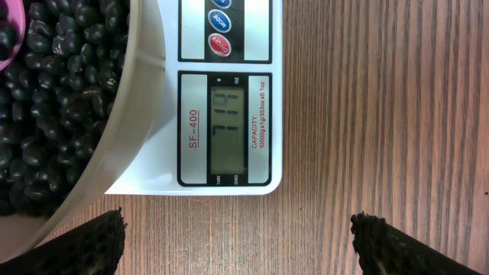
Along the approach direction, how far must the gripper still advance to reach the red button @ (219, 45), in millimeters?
About 86 mm
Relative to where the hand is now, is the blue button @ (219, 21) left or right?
Left
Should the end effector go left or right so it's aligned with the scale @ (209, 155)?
Left
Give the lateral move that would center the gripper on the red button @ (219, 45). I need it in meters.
Left: 0.015 m
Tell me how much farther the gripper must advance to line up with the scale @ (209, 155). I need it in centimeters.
About 5.6 cm
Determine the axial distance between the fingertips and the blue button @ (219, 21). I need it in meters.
About 0.093 m
